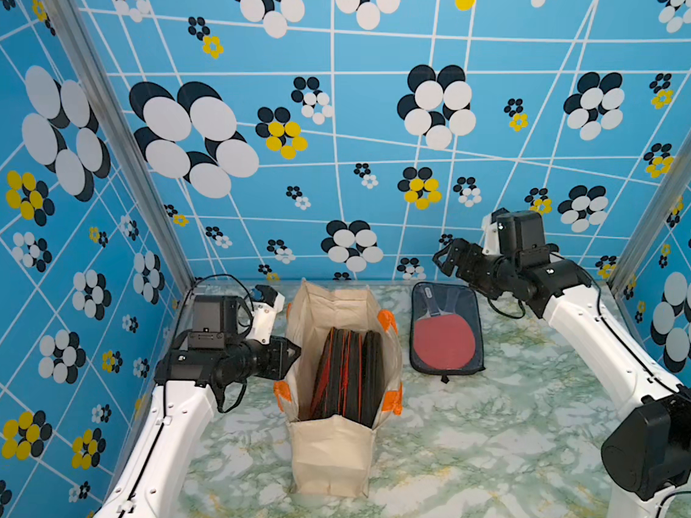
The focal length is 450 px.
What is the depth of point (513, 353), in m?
1.08
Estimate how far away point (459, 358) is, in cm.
104.8
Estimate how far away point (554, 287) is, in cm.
60.4
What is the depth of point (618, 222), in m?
1.11
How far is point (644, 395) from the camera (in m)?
0.50
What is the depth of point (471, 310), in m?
1.14
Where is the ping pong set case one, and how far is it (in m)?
(445, 339), 1.080 m
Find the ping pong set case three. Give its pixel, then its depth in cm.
(351, 341), 90.1 cm
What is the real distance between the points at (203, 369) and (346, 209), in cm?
65.9
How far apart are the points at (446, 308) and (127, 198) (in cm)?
78.5
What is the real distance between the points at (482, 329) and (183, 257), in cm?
80.7
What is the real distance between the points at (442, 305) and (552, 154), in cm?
42.7
